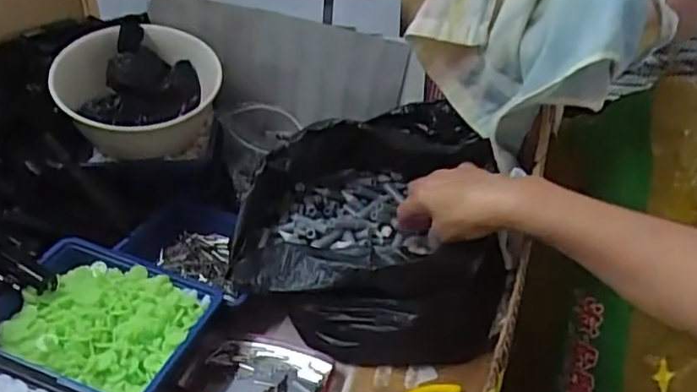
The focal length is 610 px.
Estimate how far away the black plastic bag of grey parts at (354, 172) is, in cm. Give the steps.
Endpoints: (227, 271), (506, 271)
Real size ~ 26.4 cm
Size in the image = 506 - 227 = 279 px
Distance from the camera = focal length * real size / size in the image = 610 * 26.4 / 279 = 57.7 cm
